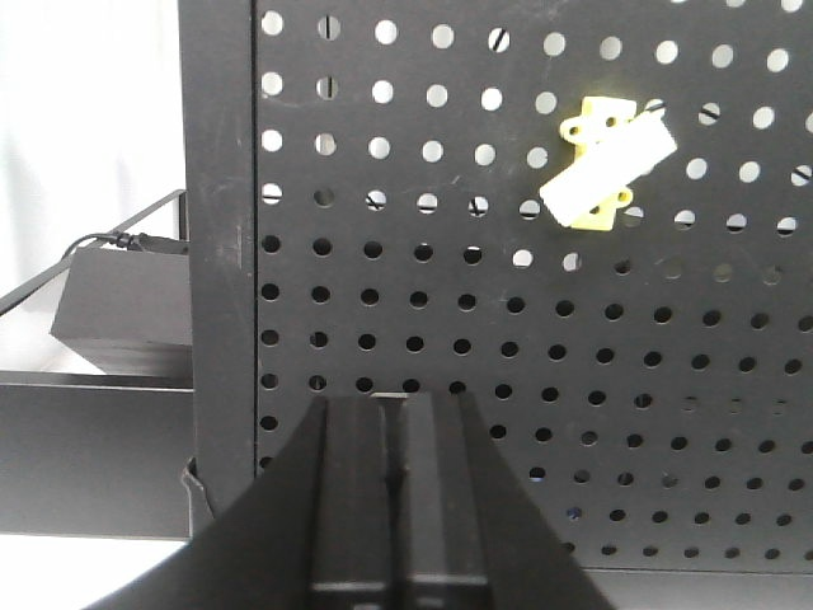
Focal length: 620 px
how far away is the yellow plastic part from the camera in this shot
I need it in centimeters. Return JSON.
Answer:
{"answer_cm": 17.3}
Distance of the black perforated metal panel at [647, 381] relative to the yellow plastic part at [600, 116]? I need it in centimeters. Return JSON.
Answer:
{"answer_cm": 8.6}
